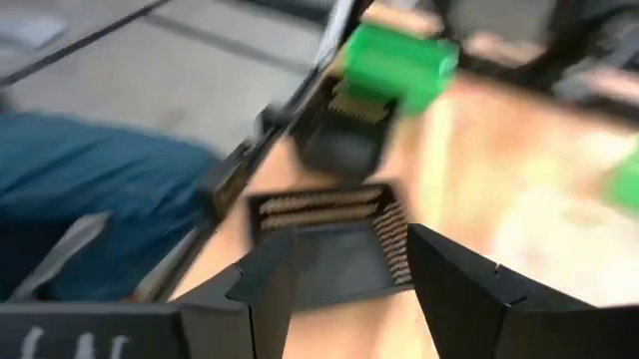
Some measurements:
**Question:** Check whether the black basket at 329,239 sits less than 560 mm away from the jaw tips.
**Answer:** Yes.

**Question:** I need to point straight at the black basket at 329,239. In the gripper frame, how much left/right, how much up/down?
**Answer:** Left 1 mm and down 119 mm.

